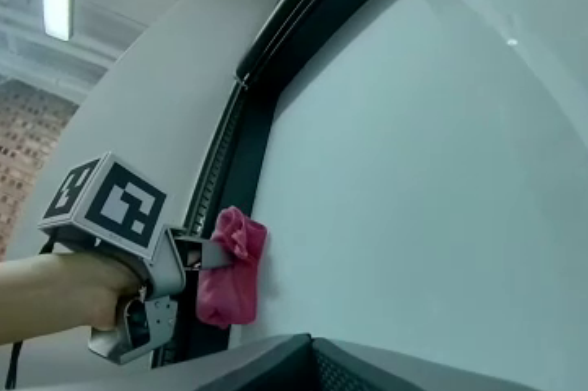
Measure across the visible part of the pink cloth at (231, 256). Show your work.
Real size ≈ 14.6 cm
Endpoints: (223, 328), (238, 208)
Apparent size = √((238 − 223)² + (328 − 208)²) = 121 px
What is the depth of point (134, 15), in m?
1.23
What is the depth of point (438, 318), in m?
0.12
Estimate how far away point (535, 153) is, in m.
0.10
